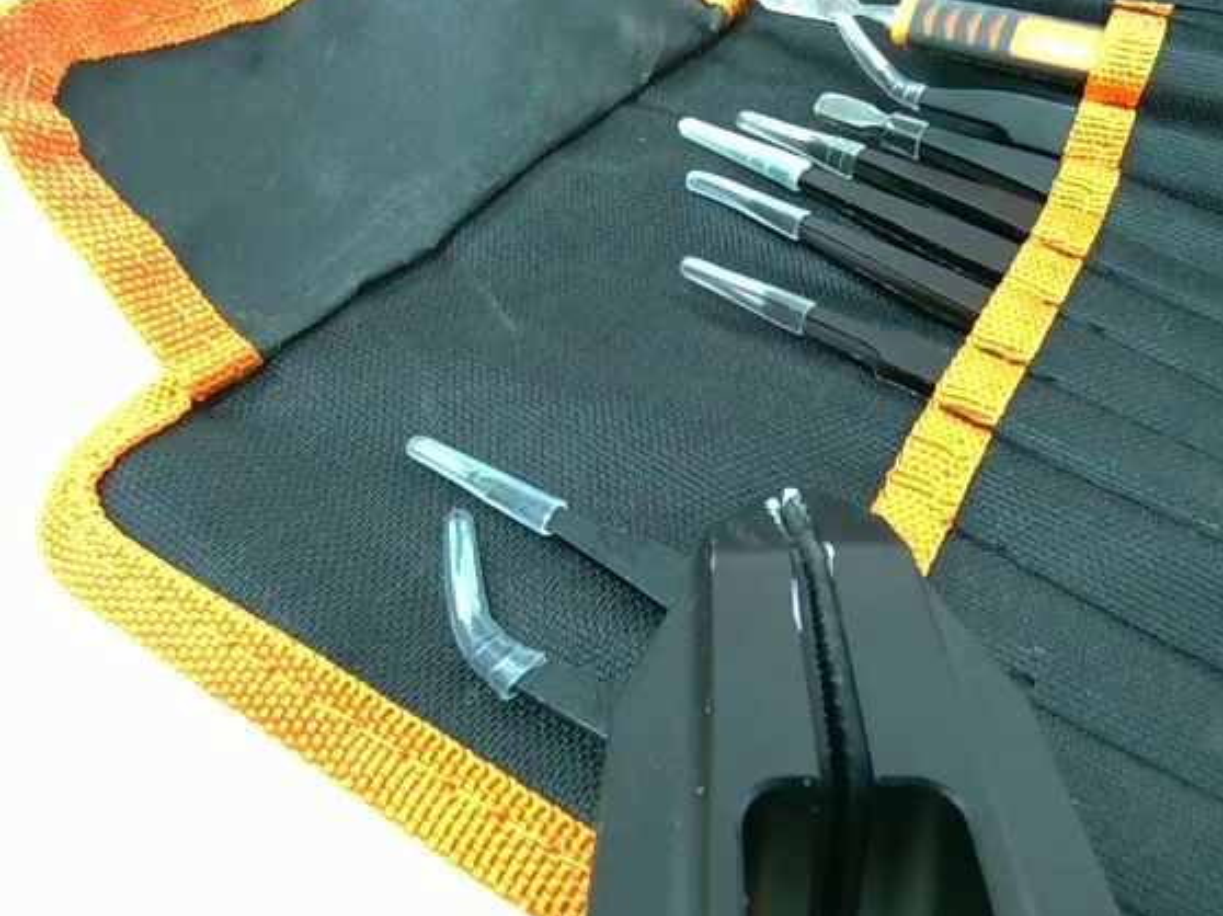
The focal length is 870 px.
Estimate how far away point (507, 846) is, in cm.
9.2
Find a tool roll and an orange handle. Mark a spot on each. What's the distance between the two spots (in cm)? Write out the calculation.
Tool roll: at (367, 180), depth ≈ 14.5 cm
Orange handle: at (991, 33), depth ≈ 16.1 cm
Offset across the image ≈ 11.5 cm
Depth offset = 16.1 − 14.5 = 1.6 cm
Total distance = √(offset across the image² + depth offset²) = √(11.5² + 1.6²) = 11.6 cm
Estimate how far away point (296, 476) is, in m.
0.116
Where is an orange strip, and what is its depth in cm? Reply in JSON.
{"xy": [932, 472], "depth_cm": 11.8}
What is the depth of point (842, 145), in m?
0.158
